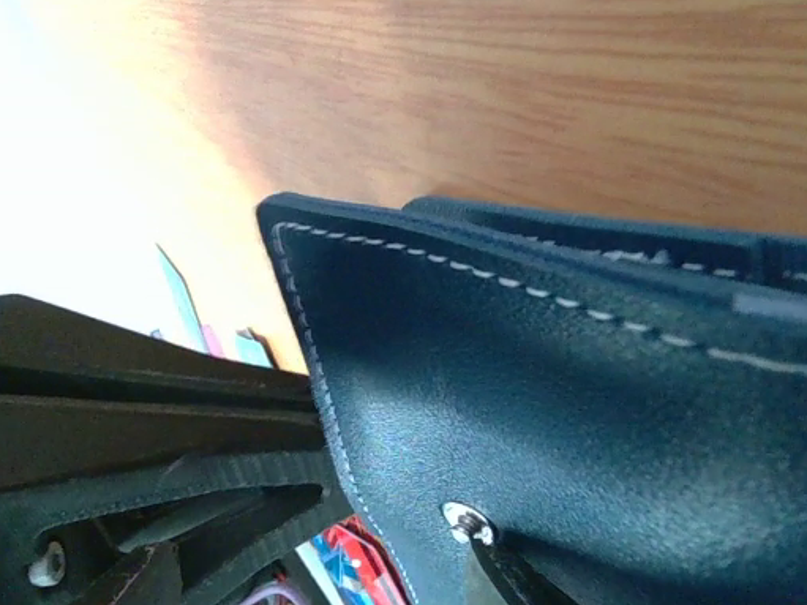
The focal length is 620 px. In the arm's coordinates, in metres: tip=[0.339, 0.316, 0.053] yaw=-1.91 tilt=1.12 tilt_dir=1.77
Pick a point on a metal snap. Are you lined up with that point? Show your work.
Metal snap: at (466, 525)
Going straight down, the gripper lands at: (424, 516)
Error right in the image ≈ 0.006 m
Error up in the image ≈ 0.005 m
Image right, in the arm's axes = (cos(yaw), sin(yaw)) = (cos(-1.91), sin(-1.91)) = (-0.333, -0.943)
Image up, in the arm's axes = (-sin(yaw), cos(yaw)) = (0.943, -0.333)
Move = error right × image right + error up × image up = 0.006 × (-0.333, -0.943) + 0.005 × (0.943, -0.333) = (0.003, -0.007) m
Target = tip + move = (0.339, 0.316) + (0.003, -0.007) = (0.342, 0.309) m
Length of the move = √(0.003² + (-0.007)²) = 0.008 m
Lined up (within 0.02 m)? 0.008 < 0.02, so yes
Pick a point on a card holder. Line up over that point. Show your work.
Card holder: at (610, 439)
Going straight down, the gripper lands at: (424, 516)
Error right in the image ≈ 0.014 m
Error up in the image ≈ 0.040 m
Image right, in the arm's axes = (cos(yaw), sin(yaw)) = (cos(-1.91), sin(-1.91)) = (-0.333, -0.943)
Image up, in the arm's axes = (-sin(yaw), cos(yaw)) = (0.943, -0.333)
Move = error right × image right + error up × image up = 0.014 × (-0.333, -0.943) + 0.040 × (0.943, -0.333) = (0.033, -0.027) m
Target = tip + move = (0.339, 0.316) + (0.033, -0.027) = (0.372, 0.289) m
Length of the move = √(0.033² + (-0.027)²) = 0.043 m
Lined up before the move (within 0.02 m)? 0.043 ≥ 0.02, so no
